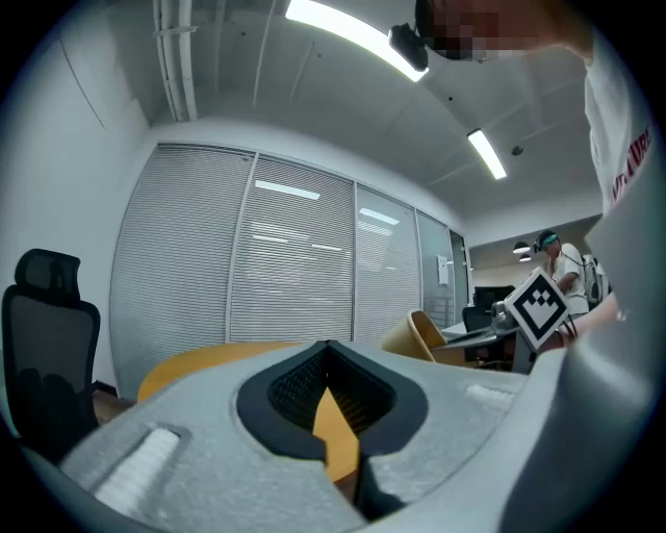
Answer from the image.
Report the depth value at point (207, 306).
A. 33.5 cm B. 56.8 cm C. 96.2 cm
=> C
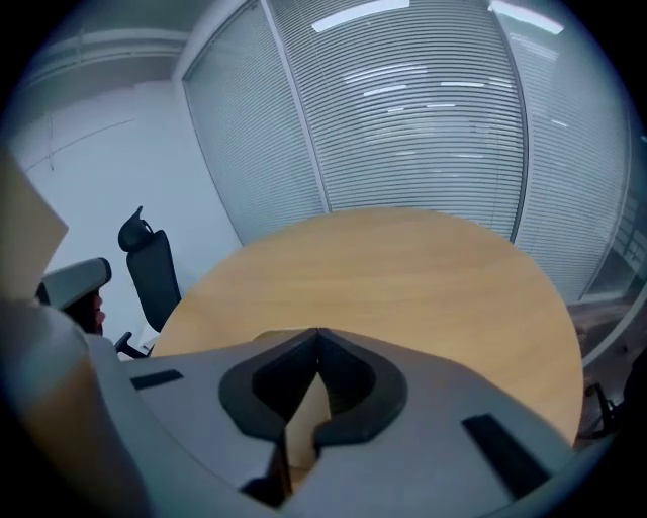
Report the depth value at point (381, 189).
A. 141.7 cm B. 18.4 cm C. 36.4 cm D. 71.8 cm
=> D
